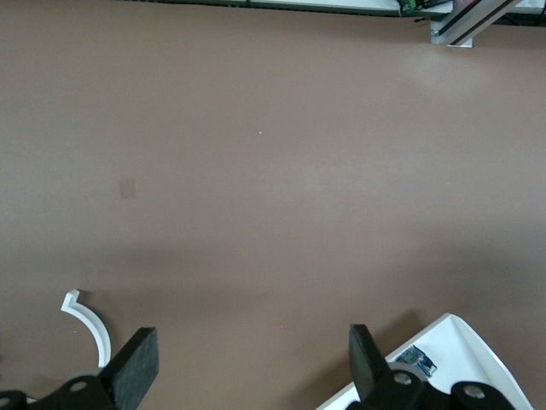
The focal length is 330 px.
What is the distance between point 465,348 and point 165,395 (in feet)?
1.48

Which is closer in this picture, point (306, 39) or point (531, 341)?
point (306, 39)

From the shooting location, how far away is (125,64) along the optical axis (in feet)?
1.61

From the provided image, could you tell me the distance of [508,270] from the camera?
0.56 metres

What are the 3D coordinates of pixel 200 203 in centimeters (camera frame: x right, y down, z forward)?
(-11.6, -0.8, 50.6)

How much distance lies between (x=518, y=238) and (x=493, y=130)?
0.630ft

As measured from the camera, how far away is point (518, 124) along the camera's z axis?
566mm

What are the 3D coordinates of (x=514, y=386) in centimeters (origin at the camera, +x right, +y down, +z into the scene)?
(30.9, 23.0, 42.6)

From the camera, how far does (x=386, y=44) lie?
53.9 centimetres

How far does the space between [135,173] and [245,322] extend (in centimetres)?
28.2

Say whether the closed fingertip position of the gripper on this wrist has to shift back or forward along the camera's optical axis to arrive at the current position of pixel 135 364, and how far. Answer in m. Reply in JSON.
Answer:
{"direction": "back", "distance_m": 0.037}

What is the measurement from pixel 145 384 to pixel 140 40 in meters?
0.51

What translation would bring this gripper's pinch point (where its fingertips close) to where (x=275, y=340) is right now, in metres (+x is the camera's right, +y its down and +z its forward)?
(0.011, 0.145, 0.356)

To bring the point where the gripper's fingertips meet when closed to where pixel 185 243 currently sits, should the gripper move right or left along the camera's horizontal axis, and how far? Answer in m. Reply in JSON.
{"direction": "left", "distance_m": 0.127}

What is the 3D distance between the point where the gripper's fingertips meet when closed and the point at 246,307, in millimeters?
364

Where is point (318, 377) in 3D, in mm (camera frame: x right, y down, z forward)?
(69, 270, 528)

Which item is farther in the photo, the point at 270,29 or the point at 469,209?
the point at 469,209

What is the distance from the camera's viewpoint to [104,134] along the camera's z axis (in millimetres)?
489

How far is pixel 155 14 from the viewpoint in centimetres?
49.7

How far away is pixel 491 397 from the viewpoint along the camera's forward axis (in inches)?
3.65

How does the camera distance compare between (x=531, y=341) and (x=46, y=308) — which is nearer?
(x=46, y=308)

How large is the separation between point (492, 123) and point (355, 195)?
27.4cm

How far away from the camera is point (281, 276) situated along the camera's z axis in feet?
1.71

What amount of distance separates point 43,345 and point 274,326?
342mm

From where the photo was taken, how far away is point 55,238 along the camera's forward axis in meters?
0.48
